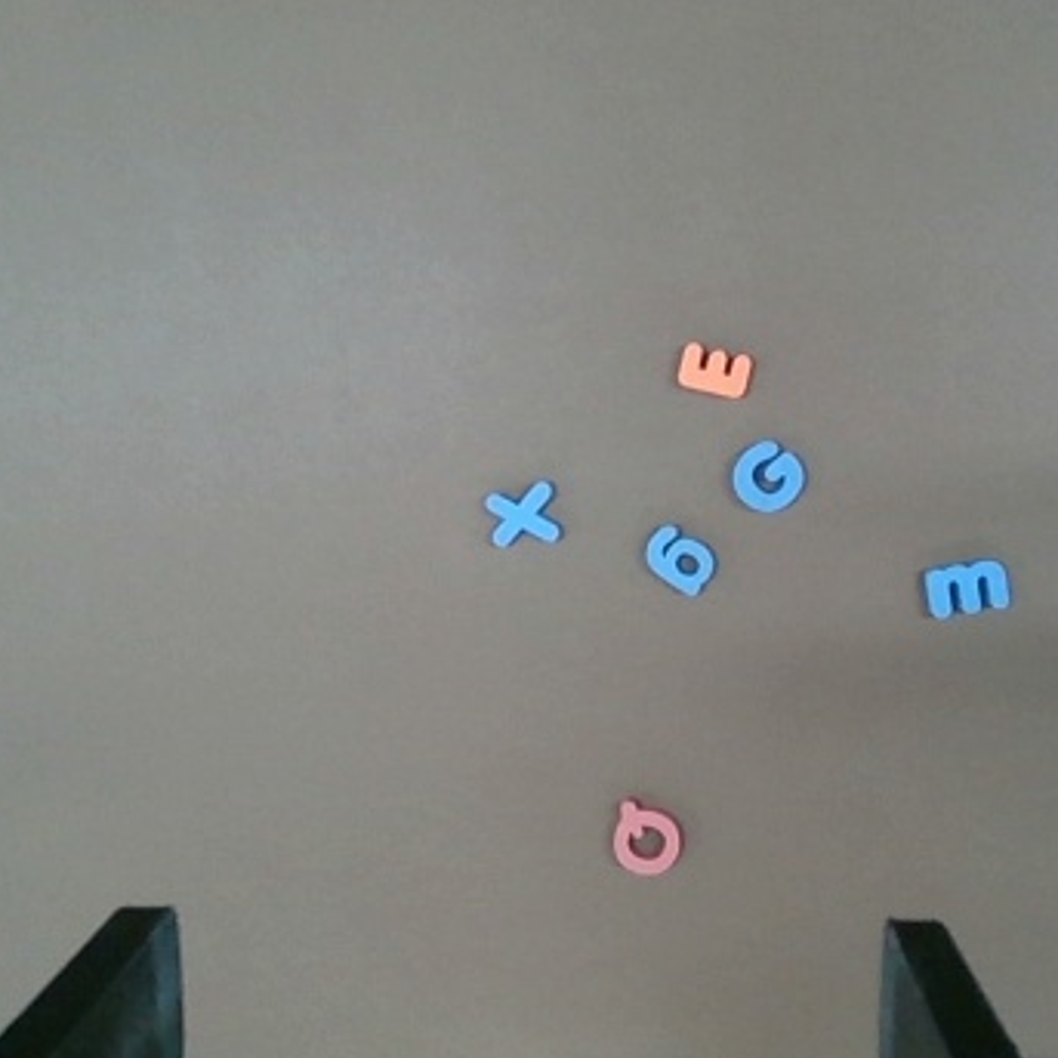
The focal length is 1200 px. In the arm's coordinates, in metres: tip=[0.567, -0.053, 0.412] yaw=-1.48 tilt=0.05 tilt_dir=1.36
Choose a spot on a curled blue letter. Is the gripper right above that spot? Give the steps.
Curled blue letter: pixel (683, 559)
Where the gripper would land: (625, 588)
Gap right in the picture ≈ 0.028 m
Gap up in the picture ≈ 0.013 m
Picture right, in the arm's axes = (cos(yaw), sin(yaw)) = (cos(-1.48), sin(-1.48)) = (0.091, -0.996)
Picture up, in the arm's axes = (-sin(yaw), cos(yaw)) = (0.996, 0.091)
Move = gap right × picture right + gap up × picture up = 0.028 × (0.091, -0.996) + 0.013 × (0.996, 0.091) = (0.015, -0.027) m
New position = tip + move = (0.567, -0.053) + (0.015, -0.027) = (0.582, -0.080) m
Distance to move = √(0.015² + (-0.027)²) = 0.031 m
Lined up (within 0.02 m)? 0.031 ≥ 0.02, so no
